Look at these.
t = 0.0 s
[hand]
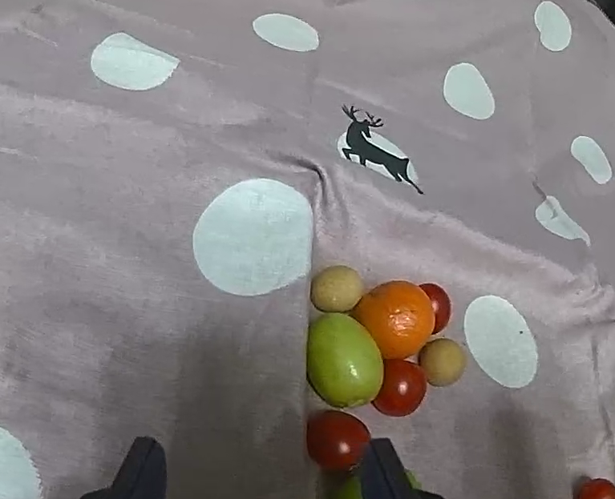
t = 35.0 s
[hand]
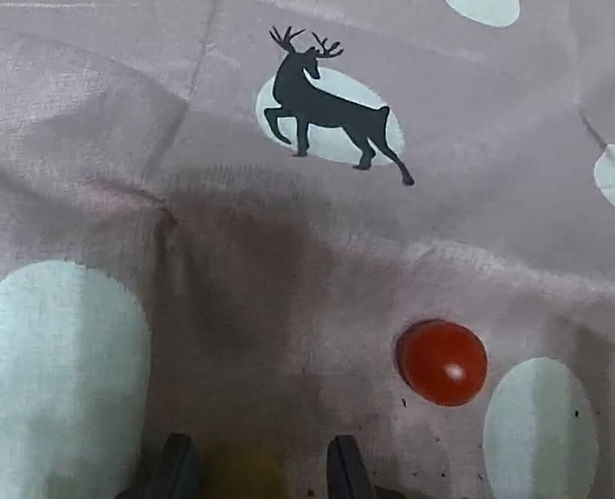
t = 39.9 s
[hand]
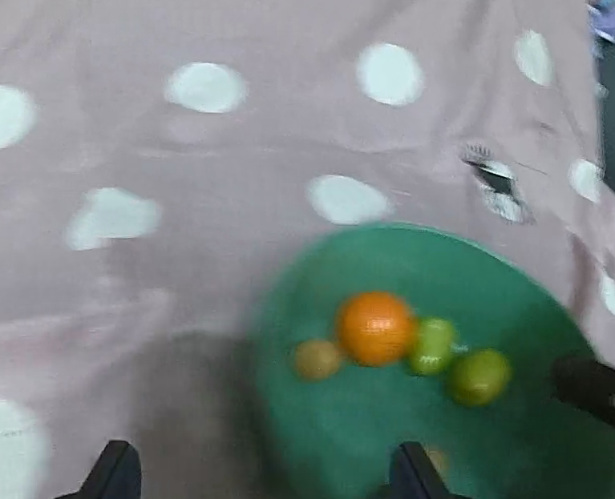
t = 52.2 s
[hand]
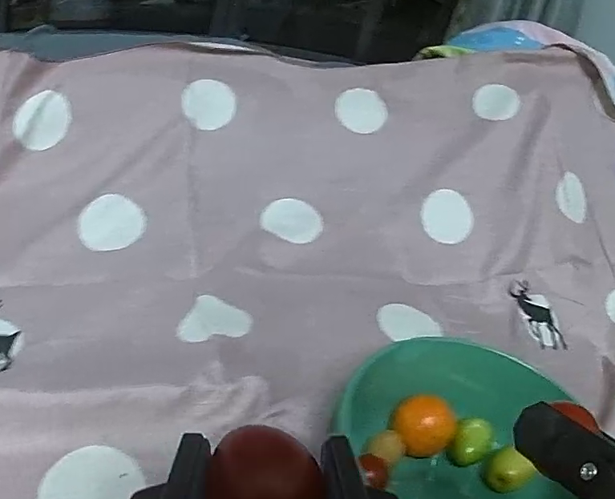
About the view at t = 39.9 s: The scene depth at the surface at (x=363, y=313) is 28.0 centimeters.
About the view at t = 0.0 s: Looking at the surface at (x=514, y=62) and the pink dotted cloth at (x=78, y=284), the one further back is the surface at (x=514, y=62).
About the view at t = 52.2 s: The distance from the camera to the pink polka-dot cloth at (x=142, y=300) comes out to 41.6 centimeters.
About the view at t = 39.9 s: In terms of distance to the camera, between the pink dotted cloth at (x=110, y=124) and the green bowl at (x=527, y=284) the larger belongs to the pink dotted cloth.
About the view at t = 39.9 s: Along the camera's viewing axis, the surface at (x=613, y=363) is 38.6 centimeters out.
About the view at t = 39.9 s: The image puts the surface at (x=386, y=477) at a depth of 24.6 centimeters.
